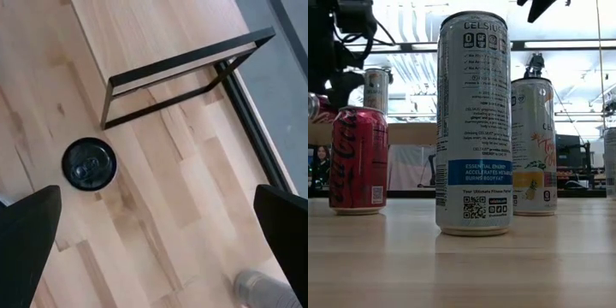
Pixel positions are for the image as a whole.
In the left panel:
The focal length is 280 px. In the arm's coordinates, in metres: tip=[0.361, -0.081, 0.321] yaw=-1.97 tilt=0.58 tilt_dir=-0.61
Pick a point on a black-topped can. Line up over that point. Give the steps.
Black-topped can: at (90, 164)
Going straight down, the gripper lands at: (116, 207)
Gap right in the image ≈ -0.036 m
Gap up in the image ≈ 0.040 m
Image right, in the arm's axes = (cos(yaw), sin(yaw)) = (cos(-1.97), sin(-1.97)) = (-0.389, -0.921)
Image up, in the arm's axes = (-sin(yaw), cos(yaw)) = (0.921, -0.389)
Move = gap right · image right + gap up · image up = -0.036 · (-0.389, -0.921) + 0.040 · (0.921, -0.389) = (0.051, 0.018) m
Goal = tip + move = (0.361, -0.081) + (0.051, 0.018) = (0.412, -0.063) m
Distance to move = √(0.051² + 0.018²) = 0.054 m
Lined up already (within 0.02 m)? 0.054 ≥ 0.02, so no
